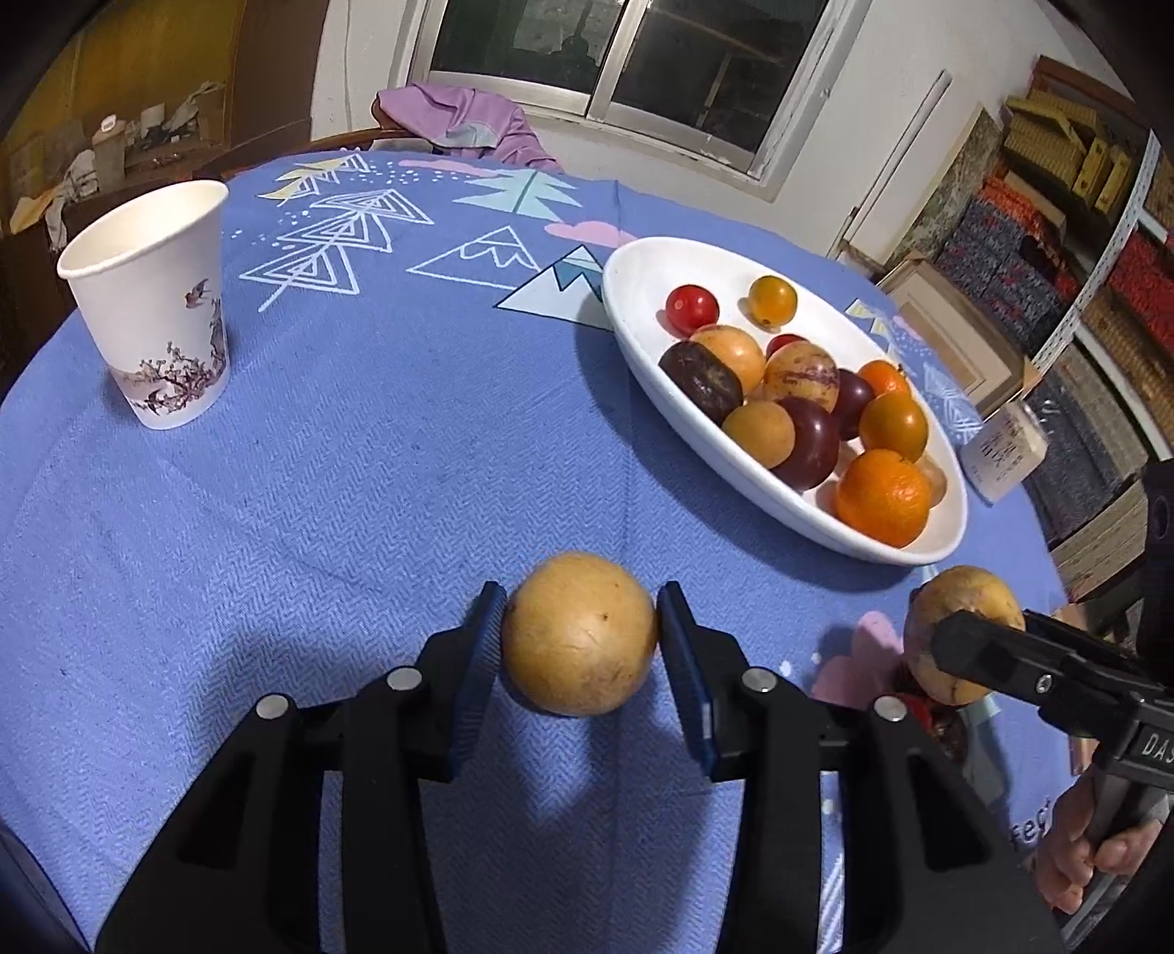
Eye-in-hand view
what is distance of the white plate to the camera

247 mm

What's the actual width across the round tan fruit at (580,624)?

37 mm

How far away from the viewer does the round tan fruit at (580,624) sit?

99 mm

